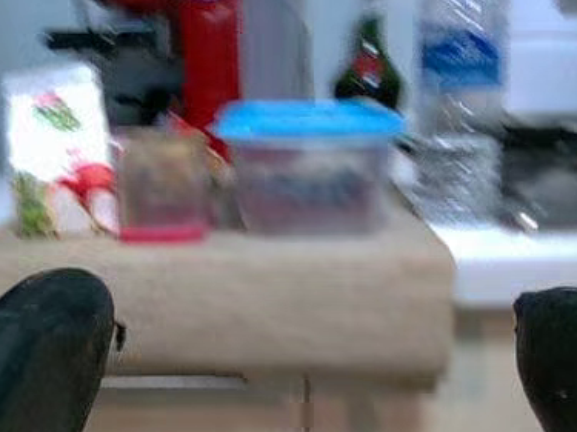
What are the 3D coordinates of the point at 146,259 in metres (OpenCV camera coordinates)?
(-0.087, 0.027, 0.378)

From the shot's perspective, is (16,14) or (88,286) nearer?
(88,286)

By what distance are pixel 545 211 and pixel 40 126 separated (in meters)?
0.37

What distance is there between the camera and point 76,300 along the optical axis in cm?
8.5

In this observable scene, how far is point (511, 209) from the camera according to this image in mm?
483

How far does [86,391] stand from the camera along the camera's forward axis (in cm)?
8.9

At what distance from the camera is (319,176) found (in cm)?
41.1

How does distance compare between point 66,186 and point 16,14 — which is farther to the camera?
point 16,14

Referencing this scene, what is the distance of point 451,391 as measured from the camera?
428mm

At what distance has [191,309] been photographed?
0.38m

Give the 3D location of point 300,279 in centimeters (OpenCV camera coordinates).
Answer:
(0.7, 3.9, 38.1)

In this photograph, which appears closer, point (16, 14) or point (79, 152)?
point (79, 152)

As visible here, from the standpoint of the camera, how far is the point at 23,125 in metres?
0.41

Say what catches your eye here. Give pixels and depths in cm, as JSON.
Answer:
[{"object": "dark bottle", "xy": [368, 56], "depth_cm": 78.6}, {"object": "carton", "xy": [57, 146], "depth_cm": 41.3}]

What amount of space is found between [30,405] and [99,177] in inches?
14.29

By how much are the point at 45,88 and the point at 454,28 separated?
0.952 ft

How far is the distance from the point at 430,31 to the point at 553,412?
0.42 meters

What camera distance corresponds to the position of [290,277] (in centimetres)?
38.1
